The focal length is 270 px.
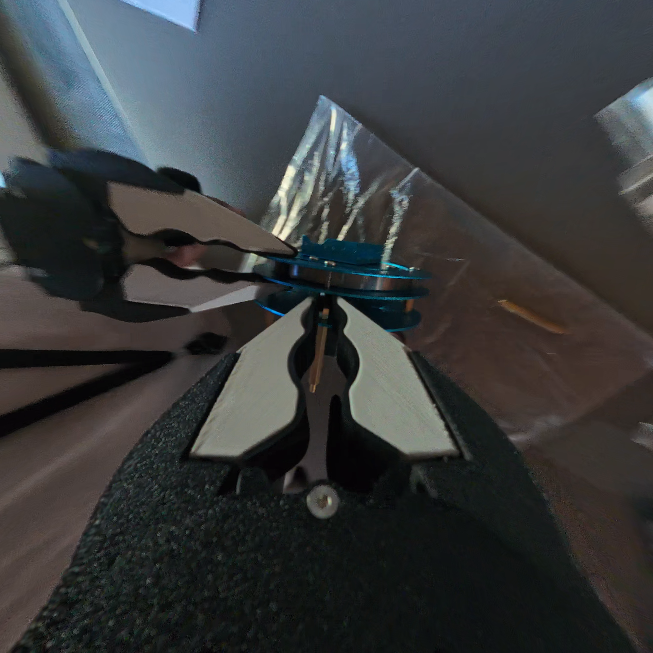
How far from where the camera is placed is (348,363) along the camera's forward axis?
100 mm

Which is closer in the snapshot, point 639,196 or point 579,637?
point 579,637

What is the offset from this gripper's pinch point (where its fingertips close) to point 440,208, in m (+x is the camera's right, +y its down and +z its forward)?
(0.089, -0.076, 0.060)

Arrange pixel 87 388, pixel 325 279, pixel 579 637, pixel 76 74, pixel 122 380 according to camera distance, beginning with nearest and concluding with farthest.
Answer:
1. pixel 579 637
2. pixel 325 279
3. pixel 87 388
4. pixel 122 380
5. pixel 76 74

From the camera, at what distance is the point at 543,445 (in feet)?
0.72

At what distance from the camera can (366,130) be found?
219 mm

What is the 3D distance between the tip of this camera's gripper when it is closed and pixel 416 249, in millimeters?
115

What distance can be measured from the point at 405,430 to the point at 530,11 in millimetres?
263

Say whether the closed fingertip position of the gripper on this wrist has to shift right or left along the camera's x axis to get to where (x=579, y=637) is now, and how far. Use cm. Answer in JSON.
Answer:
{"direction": "right", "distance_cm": 3.5}

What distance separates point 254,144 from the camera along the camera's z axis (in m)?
0.26

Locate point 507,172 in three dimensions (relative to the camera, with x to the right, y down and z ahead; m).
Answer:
(0.126, -0.107, 0.191)

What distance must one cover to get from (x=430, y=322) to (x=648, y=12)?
0.684 ft

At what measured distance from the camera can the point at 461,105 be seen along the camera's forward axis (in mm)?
192

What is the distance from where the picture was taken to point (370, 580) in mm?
42

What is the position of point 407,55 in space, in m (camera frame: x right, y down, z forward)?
(0.059, -0.195, 0.197)

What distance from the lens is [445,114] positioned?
0.20 m

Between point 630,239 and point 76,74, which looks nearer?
point 630,239

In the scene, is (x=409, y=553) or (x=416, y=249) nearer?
(x=409, y=553)

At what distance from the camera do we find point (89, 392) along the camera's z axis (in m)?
0.23

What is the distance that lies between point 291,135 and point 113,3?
0.24 m

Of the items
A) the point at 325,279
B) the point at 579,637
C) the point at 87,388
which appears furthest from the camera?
the point at 87,388

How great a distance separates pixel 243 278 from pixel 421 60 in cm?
20.2

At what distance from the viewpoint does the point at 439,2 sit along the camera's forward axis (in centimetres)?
18.4

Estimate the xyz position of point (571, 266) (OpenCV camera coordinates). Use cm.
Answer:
(16.9, -4.2, 18.9)

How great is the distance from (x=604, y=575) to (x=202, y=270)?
0.39 meters

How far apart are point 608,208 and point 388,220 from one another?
0.14 metres

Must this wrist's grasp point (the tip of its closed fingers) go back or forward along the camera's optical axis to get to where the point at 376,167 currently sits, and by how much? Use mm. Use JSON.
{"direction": "forward", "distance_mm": 71}
